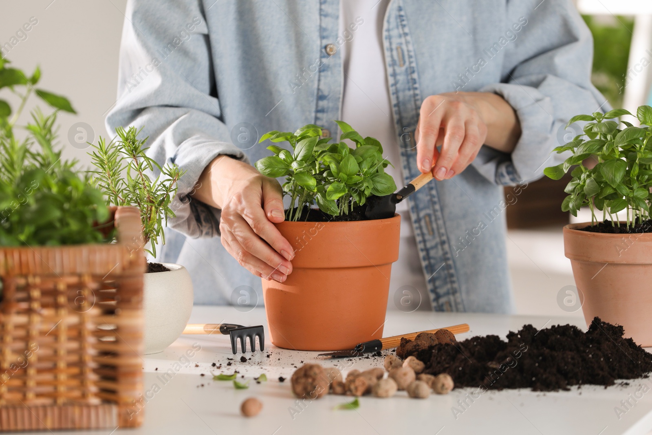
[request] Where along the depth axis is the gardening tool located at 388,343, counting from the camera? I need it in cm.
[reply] Around 91.9 cm
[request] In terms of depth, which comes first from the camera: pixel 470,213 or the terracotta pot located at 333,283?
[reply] The terracotta pot located at 333,283
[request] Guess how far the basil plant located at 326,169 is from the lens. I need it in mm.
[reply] Around 914 mm
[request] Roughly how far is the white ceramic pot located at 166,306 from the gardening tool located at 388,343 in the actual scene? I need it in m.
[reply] Around 0.258 m
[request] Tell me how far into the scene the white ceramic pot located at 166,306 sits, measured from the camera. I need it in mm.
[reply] Around 886 mm
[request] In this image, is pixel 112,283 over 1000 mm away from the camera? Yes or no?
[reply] No
